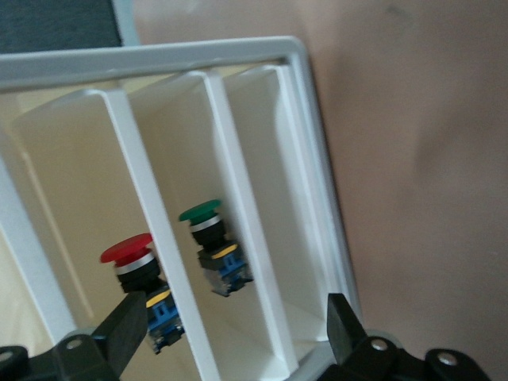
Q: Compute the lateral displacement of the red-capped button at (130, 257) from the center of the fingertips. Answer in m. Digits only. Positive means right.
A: -0.079
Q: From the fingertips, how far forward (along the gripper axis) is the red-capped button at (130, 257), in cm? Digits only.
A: 5.4
